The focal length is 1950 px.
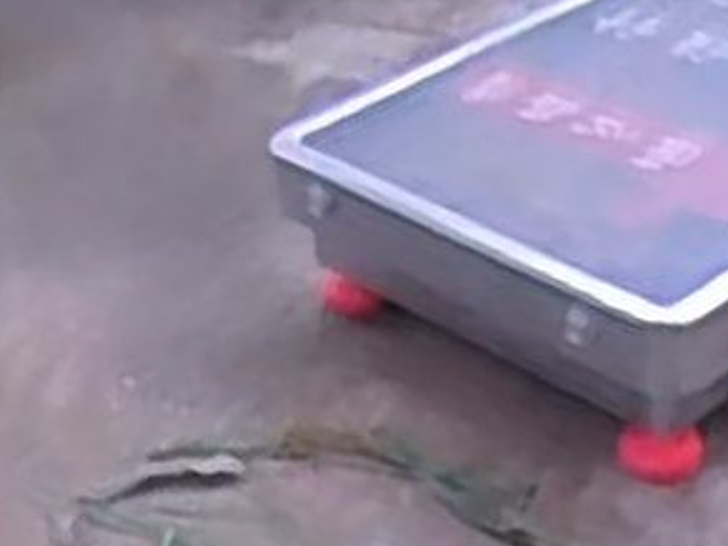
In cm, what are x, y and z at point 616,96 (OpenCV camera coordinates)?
(15.1, -10.5, 115.6)

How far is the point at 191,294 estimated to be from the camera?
118.2cm

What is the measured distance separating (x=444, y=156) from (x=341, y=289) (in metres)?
0.128

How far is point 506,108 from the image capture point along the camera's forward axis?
113.9 cm

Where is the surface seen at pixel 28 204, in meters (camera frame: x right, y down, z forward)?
(-0.212, -0.045, 1.269)

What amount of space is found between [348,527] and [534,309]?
0.145m

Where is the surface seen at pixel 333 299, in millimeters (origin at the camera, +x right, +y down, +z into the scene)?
(-17, 15, 1159)

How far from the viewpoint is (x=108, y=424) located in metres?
1.095

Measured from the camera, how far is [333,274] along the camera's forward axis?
1.153m

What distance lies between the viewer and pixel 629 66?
3.898 feet

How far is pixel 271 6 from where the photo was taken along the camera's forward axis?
60.09 inches

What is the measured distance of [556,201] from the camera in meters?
1.011

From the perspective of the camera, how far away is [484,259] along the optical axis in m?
1.022

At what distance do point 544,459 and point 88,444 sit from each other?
0.806 ft

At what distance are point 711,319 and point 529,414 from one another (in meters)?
0.135

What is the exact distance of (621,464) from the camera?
103.2 centimetres
